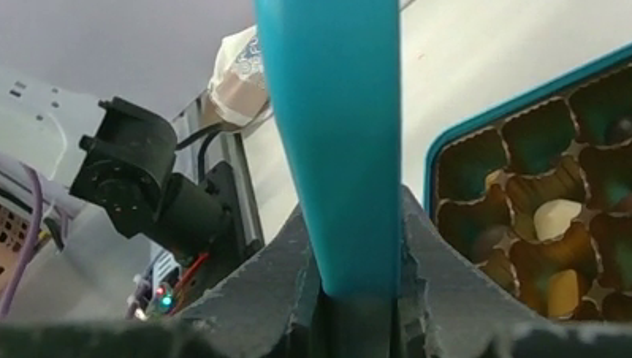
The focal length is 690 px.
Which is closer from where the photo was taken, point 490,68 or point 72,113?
point 490,68

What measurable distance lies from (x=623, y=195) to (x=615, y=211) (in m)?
0.015

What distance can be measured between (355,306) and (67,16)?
0.827m

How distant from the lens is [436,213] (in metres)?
0.384

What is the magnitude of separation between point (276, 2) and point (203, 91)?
876mm

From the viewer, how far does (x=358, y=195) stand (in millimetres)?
77

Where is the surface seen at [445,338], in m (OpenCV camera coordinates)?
(0.013, 0.016, 0.069)

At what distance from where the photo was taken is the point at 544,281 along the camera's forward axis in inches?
13.44

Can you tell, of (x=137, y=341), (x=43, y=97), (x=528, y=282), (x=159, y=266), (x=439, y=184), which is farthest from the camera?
(x=159, y=266)

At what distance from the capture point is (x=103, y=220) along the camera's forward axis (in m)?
0.880

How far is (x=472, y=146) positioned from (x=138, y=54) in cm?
58.5

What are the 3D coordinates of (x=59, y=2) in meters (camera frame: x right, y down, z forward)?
(-0.303, -0.211, 0.822)

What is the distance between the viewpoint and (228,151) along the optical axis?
719 millimetres

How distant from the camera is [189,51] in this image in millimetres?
885

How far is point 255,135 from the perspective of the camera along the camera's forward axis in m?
0.728

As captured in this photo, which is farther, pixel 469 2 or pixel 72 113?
pixel 469 2

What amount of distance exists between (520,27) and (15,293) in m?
0.740

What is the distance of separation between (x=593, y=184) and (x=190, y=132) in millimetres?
596

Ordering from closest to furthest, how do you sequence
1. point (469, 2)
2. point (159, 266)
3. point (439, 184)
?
point (439, 184) → point (469, 2) → point (159, 266)

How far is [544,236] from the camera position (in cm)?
35.8

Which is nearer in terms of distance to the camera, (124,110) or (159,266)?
(124,110)

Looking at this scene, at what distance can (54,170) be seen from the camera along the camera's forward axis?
0.547 m

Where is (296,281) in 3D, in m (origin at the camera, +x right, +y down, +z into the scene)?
(-0.002, 0.013, 0.093)
